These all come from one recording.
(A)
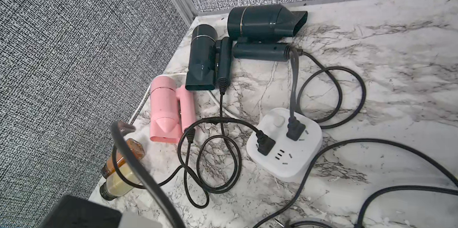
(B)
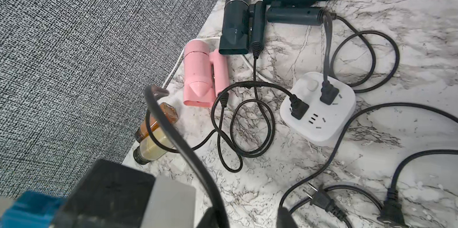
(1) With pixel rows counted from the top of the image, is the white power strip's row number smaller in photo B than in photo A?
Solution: yes
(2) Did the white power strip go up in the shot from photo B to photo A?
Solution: no
